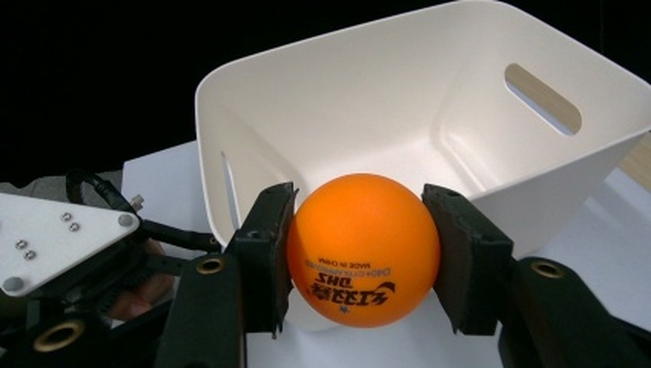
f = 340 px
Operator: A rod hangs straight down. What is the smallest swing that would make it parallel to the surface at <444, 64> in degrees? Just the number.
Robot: 4
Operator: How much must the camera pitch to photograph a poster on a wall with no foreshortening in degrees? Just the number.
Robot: 52
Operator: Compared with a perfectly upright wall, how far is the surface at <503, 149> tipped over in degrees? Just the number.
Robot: 10
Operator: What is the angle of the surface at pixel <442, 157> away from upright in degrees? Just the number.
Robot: 84
